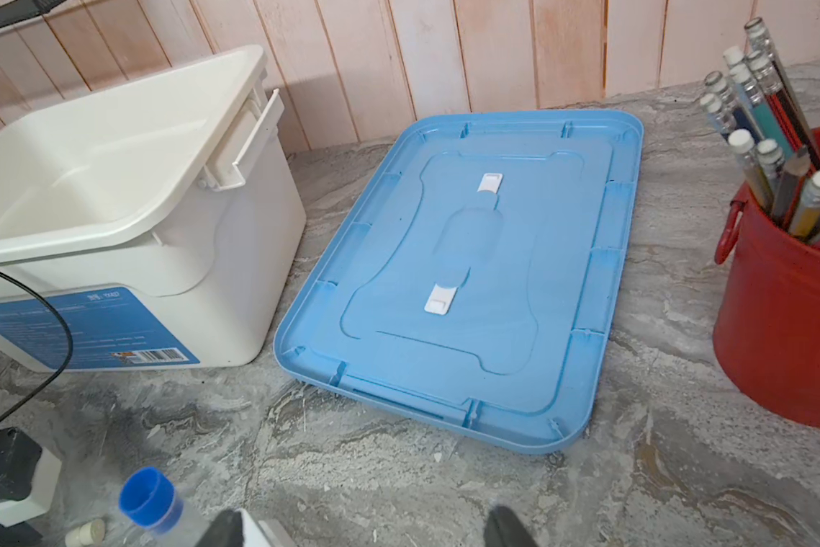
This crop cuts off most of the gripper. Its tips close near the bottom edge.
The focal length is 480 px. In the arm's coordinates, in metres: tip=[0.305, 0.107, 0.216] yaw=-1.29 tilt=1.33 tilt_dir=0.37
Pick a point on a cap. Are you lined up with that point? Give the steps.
Cap: at (148, 502)
Going straight down, the gripper lands: below the image
Error right in the image ≈ -0.088 m
Error up in the image ≈ 0.035 m
Image right, in the arm's axes = (cos(yaw), sin(yaw)) = (cos(-1.29), sin(-1.29)) = (0.277, -0.961)
Image up, in the arm's axes = (-sin(yaw), cos(yaw)) = (0.961, 0.277)
Move = error right × image right + error up × image up = -0.088 × (0.277, -0.961) + 0.035 × (0.961, 0.277) = (0.009, 0.094) m
Goal = tip + move = (0.305, 0.107) + (0.009, 0.094) = (0.314, 0.201) m
Distance to move = √(0.009² + 0.094²) = 0.094 m
Lined up (within 0.02 m)? 0.094 ≥ 0.02, so no
